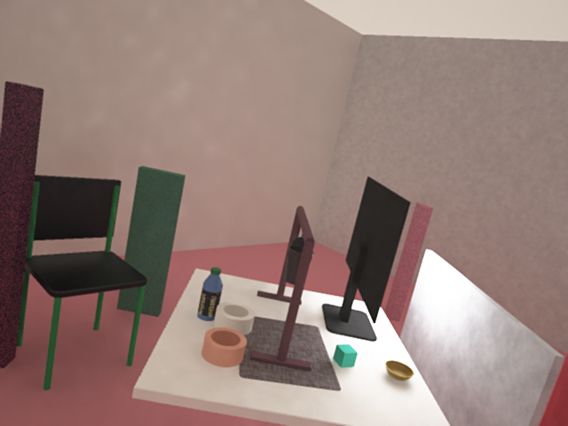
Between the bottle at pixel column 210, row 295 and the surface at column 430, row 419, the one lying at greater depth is the bottle at pixel column 210, row 295.
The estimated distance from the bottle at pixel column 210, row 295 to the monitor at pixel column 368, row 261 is 0.499 metres.
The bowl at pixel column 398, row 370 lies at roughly 1.204 metres from the camera.
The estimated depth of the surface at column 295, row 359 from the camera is 1.121 metres.
